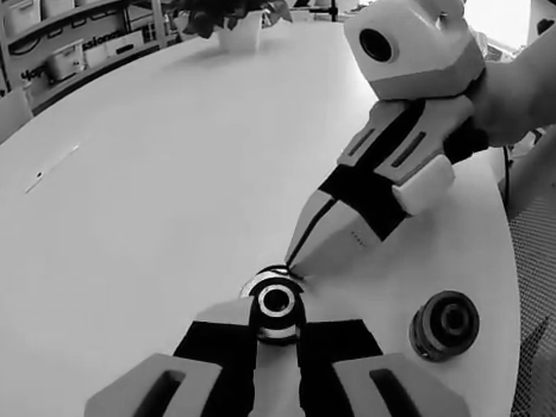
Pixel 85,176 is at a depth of 0.248 meters.
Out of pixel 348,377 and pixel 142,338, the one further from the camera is pixel 142,338.
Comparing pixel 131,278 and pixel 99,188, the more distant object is pixel 99,188.
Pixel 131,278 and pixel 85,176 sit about 0.185 meters from each other.
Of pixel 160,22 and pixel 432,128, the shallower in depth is pixel 432,128.
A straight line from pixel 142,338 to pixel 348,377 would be 0.130 meters long.
